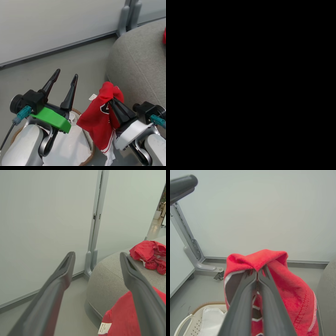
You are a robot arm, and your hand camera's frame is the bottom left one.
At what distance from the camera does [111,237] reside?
0.909 metres

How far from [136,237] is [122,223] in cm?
38.2

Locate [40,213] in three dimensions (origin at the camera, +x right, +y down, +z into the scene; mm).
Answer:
(-181, -171, 492)

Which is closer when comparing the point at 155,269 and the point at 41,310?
the point at 41,310

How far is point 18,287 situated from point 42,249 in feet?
0.737

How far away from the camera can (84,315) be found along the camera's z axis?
0.630 m

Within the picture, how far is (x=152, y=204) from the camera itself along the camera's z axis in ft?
3.692

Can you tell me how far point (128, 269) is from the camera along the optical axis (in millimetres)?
81

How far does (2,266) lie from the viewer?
1.614 feet

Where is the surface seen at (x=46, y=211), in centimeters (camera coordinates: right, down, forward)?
(-15.8, -18.4, 50.6)

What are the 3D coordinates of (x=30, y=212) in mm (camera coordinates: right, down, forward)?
(-211, -163, 467)

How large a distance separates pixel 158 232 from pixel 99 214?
3099mm

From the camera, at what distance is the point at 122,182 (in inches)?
28.15

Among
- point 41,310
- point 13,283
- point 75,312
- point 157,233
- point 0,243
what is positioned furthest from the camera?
point 157,233

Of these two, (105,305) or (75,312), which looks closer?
(105,305)

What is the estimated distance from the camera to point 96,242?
0.818 metres

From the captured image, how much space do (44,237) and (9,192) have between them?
21.9 cm

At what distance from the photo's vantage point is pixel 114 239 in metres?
0.955

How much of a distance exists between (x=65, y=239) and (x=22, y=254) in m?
0.219

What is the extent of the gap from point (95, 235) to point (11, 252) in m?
0.499

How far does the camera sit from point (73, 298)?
0.722m

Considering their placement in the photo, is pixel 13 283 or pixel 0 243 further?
pixel 13 283

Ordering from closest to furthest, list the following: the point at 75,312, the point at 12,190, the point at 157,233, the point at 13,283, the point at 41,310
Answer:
the point at 41,310
the point at 12,190
the point at 13,283
the point at 75,312
the point at 157,233
